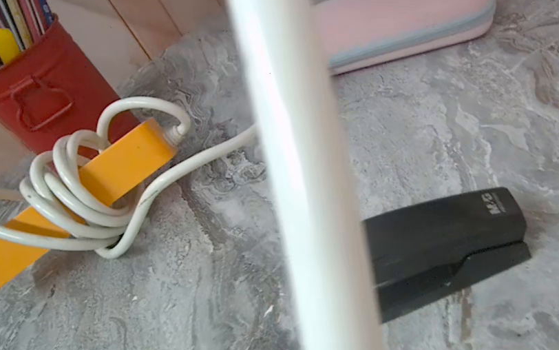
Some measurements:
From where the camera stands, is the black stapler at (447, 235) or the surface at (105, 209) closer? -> black stapler at (447, 235)
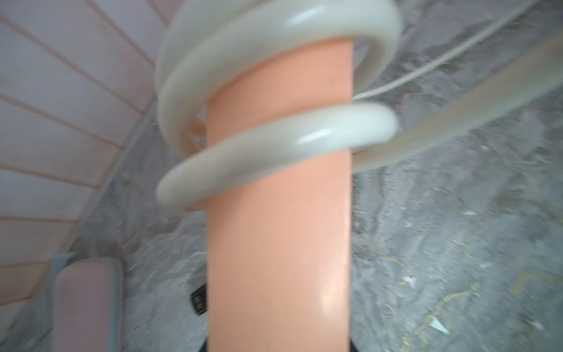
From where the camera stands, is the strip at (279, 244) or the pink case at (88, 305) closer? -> strip
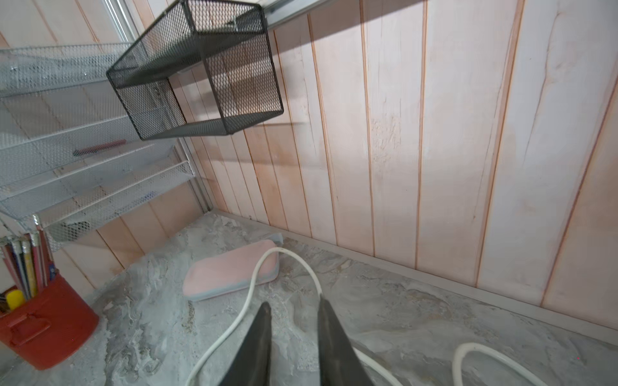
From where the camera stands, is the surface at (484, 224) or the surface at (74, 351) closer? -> surface at (484, 224)
